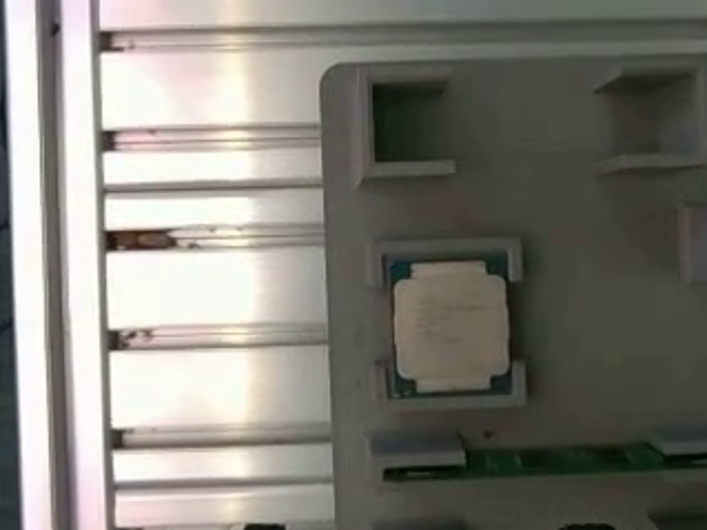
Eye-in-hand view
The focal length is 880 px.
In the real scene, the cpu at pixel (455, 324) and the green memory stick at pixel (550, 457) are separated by 0.067 m, point to point.
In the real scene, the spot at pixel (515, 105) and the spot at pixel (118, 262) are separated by 0.170 m, point to point.
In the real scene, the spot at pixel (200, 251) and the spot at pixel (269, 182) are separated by 0.039 m, point to point.
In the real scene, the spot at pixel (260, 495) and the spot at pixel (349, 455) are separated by 0.041 m, point to point.
